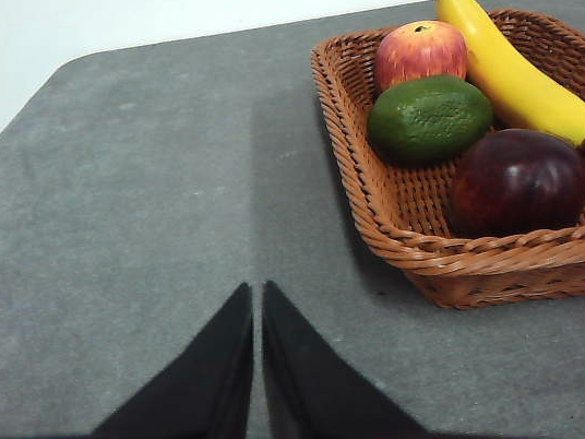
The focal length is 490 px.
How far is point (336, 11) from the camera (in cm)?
69.4
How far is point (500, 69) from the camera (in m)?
0.356
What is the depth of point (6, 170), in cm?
45.1
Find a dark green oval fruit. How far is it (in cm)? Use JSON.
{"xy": [430, 116], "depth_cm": 31.2}
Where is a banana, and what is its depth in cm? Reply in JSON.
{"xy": [506, 68], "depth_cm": 35.3}
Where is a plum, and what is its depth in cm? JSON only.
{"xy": [517, 182], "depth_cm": 23.6}
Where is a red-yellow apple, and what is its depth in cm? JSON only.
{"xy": [419, 50], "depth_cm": 35.6}
